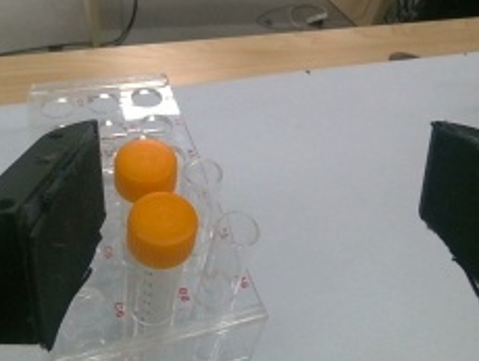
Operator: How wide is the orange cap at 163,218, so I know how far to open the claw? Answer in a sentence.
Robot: That'd be about 20 mm.
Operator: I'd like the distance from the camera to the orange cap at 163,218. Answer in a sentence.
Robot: I'd say 132 mm.
